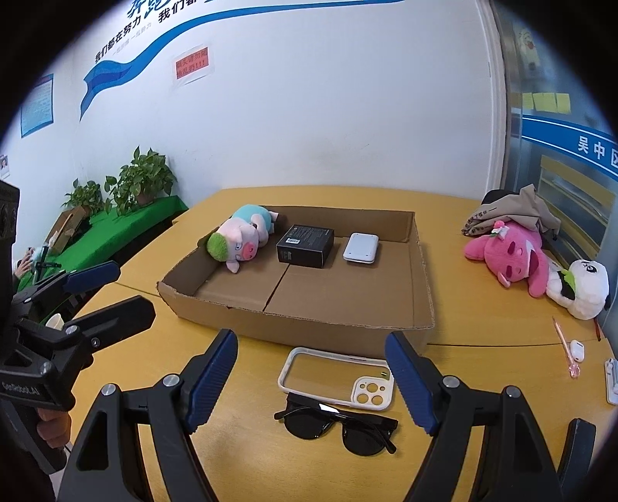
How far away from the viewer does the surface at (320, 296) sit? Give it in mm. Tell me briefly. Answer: Looking through the camera, the surface at (320, 296) is about 432 millimeters away.
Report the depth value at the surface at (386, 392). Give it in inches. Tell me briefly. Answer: The depth of the surface at (386, 392) is 10.6 inches.
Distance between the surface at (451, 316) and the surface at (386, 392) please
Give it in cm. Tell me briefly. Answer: The distance separating the surface at (451, 316) and the surface at (386, 392) is roughly 19.5 centimeters.
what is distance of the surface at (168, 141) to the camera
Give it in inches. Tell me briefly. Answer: The range from the camera to the surface at (168, 141) is 41.6 inches.
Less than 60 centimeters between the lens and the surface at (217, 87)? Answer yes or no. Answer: No.
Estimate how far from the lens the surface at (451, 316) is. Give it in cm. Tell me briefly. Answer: In camera coordinates, the surface at (451, 316) has a depth of 36.3 centimeters.
